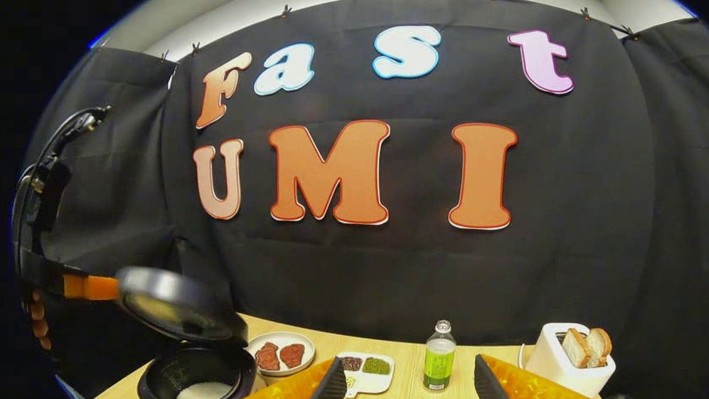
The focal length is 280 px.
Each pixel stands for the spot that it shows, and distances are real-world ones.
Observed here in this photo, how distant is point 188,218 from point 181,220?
0.056m

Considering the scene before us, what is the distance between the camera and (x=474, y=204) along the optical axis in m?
0.633

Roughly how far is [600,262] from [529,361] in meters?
0.390

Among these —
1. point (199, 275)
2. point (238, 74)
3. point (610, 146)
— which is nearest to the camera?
point (610, 146)

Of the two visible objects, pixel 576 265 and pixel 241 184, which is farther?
pixel 241 184

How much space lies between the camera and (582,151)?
0.531 m

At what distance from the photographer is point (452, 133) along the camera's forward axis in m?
0.646

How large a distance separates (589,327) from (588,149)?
61.8 centimetres

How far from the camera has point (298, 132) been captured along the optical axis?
30.34 inches

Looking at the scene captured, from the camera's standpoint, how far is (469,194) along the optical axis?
25.05 inches

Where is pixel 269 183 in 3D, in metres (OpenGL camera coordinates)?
(-0.268, 0.064, -0.815)

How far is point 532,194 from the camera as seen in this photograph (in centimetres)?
58.4

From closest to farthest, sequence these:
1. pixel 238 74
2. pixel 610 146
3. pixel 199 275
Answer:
1. pixel 610 146
2. pixel 238 74
3. pixel 199 275

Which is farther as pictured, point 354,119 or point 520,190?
point 354,119

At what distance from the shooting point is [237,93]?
2.787 ft

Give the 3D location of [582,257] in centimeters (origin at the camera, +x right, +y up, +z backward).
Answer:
(61.5, -15.5, -52.4)

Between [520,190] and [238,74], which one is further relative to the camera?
[238,74]

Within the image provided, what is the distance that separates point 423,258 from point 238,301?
73.1 centimetres

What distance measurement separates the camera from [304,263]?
791 mm

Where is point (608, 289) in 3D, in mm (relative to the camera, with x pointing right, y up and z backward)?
(732, -267, -479)

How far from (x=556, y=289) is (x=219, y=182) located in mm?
1150

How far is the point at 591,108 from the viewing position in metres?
0.516

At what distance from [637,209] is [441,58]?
2.502ft
